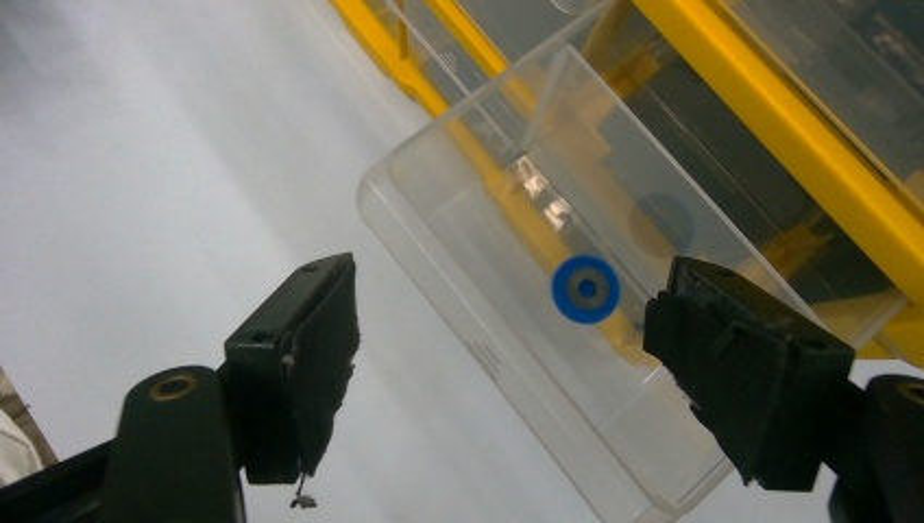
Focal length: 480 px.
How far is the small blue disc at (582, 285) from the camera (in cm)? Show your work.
Real size ~ 2.8 cm
Endpoints: (562, 265), (610, 313)
Size in the image = sqrt((610 - 562)**2 + (313 - 265)**2) = 68 px
Depth = focal length * real size / size in the image = 480 * 2.8 / 68 = 19.8 cm
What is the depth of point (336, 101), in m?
0.344
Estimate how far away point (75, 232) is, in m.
0.313
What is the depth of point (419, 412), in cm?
30.6
